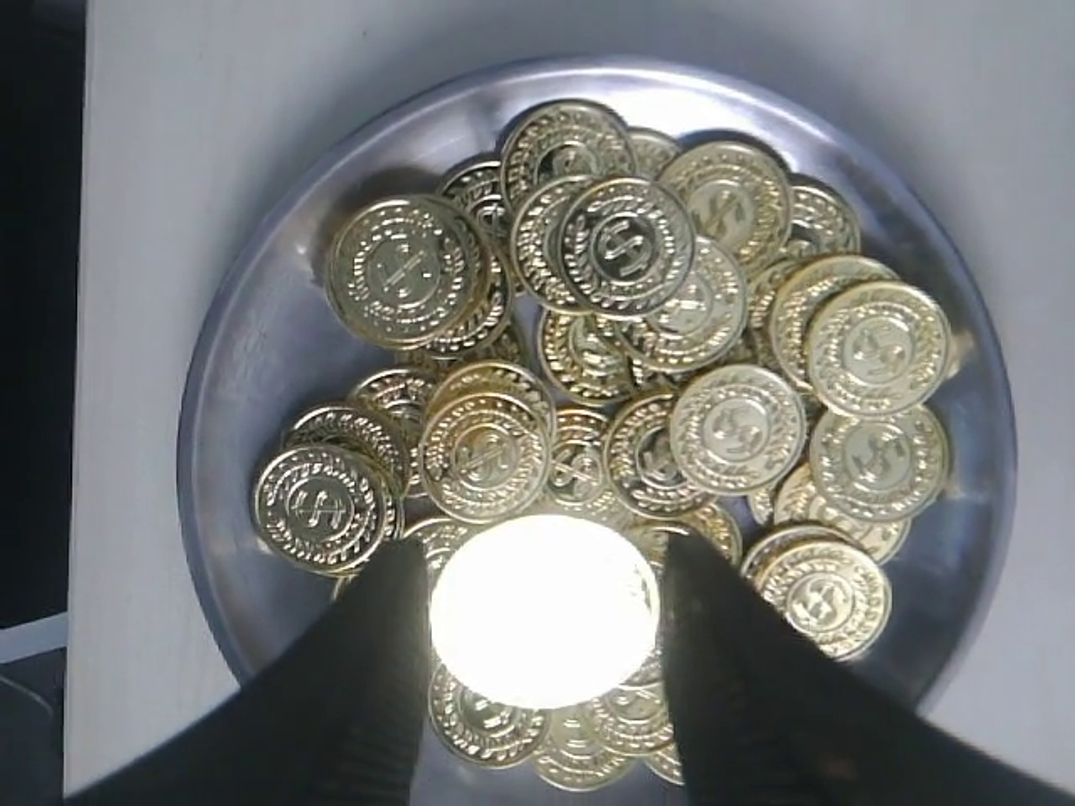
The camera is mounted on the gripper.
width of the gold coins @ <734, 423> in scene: 1.4 inches
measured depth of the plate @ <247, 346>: 8.1 inches
